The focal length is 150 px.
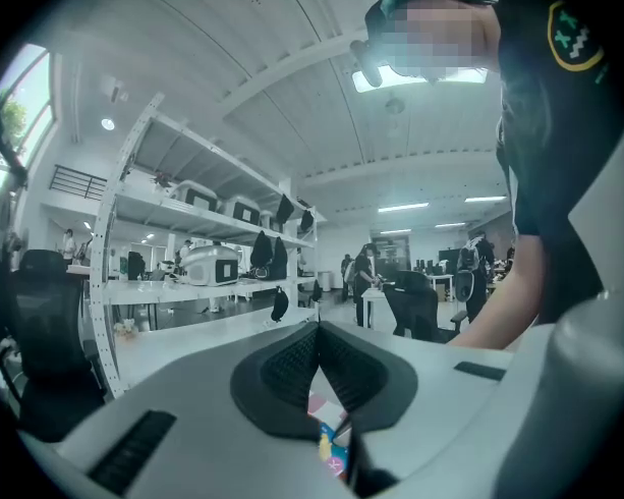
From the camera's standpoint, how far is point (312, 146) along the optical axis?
6.556ft

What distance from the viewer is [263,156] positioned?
76.32 inches

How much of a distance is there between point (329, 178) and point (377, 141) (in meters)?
1.079

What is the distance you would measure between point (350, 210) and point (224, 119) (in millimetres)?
3787

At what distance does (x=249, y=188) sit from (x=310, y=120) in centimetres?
120.5

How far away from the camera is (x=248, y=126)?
1554 mm

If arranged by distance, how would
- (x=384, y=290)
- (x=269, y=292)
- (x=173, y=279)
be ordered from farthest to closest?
1. (x=269, y=292)
2. (x=384, y=290)
3. (x=173, y=279)

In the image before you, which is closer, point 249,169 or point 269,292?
point 249,169

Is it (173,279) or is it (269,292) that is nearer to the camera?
(173,279)

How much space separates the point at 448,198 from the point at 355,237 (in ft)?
10.062

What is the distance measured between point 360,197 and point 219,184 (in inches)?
125.87

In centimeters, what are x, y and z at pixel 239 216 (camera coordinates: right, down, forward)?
(-52.9, -24.2, 105.1)

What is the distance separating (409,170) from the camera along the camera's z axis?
7.161 feet

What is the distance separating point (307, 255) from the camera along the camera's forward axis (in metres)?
5.485

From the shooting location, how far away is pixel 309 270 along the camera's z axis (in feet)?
18.149

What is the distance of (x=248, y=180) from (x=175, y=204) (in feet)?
2.190

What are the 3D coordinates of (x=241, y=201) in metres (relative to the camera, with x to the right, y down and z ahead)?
(-0.526, -0.362, 1.062)

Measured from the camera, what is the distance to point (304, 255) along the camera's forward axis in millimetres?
5516

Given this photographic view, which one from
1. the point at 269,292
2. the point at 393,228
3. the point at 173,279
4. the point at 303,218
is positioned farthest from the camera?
the point at 393,228

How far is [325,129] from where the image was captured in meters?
1.698

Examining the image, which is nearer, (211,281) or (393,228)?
(211,281)

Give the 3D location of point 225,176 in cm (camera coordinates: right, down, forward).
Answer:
(-67.4, -56.6, 103.8)

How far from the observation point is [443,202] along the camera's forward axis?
341.2cm
